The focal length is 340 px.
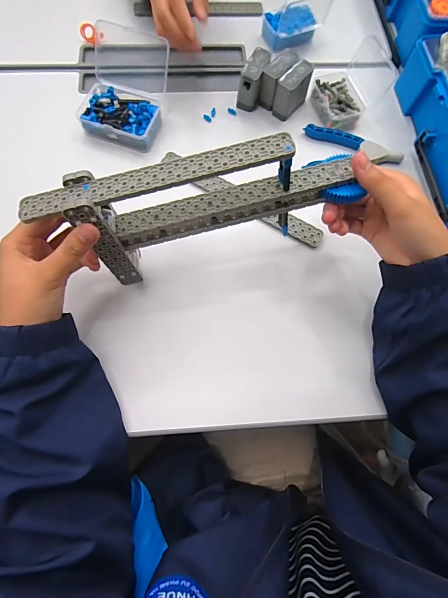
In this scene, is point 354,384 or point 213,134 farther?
point 213,134

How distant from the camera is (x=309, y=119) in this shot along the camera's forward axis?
0.48 metres

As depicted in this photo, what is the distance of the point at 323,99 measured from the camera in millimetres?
461

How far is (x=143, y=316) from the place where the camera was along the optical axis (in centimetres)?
38.5

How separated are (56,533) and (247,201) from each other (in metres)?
0.32

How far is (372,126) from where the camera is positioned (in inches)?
18.80

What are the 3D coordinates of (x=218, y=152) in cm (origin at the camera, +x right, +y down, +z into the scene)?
(-0.4, -11.9, 27.7)

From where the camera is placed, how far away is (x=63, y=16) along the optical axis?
0.52 m

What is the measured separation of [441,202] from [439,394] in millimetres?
244

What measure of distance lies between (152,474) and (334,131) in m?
0.50

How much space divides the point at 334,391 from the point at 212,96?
1.416 ft

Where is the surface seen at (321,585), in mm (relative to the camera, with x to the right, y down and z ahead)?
(78, 230, 273)

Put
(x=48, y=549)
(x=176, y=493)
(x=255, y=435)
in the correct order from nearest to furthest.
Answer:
(x=48, y=549), (x=176, y=493), (x=255, y=435)

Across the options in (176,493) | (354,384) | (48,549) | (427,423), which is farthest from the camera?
(176,493)

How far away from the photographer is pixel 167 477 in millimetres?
433

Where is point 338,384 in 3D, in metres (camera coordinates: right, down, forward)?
(0.126, 0.094, 0.373)

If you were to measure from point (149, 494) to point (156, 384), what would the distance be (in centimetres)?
14.9

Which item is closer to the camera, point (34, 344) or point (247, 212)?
point (34, 344)

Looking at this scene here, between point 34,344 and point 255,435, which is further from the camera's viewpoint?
point 255,435

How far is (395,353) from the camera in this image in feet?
1.09

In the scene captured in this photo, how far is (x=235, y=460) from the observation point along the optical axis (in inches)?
19.14

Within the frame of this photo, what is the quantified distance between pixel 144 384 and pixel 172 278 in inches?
4.81

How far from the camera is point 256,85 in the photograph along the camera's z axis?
0.45 metres
